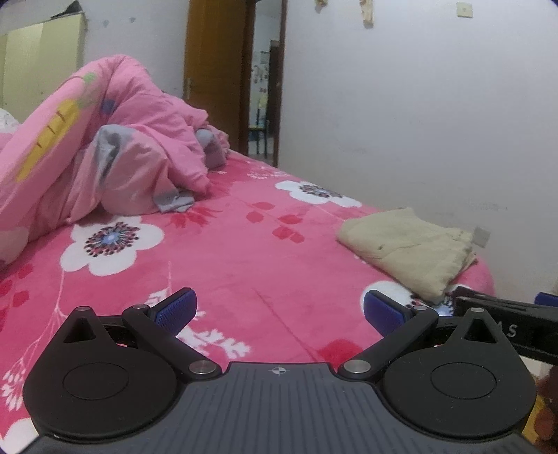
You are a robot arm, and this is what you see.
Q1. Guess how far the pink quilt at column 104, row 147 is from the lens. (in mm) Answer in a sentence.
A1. It's 479 mm away.

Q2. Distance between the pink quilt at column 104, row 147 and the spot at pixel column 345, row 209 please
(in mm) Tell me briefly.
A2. Best guess: 617 mm.

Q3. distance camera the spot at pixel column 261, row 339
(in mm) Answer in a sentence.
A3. I'd estimate 292 mm.

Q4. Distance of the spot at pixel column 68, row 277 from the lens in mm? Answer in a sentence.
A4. I'd say 358 mm.

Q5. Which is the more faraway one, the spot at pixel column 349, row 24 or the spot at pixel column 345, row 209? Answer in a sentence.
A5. I think the spot at pixel column 349, row 24.

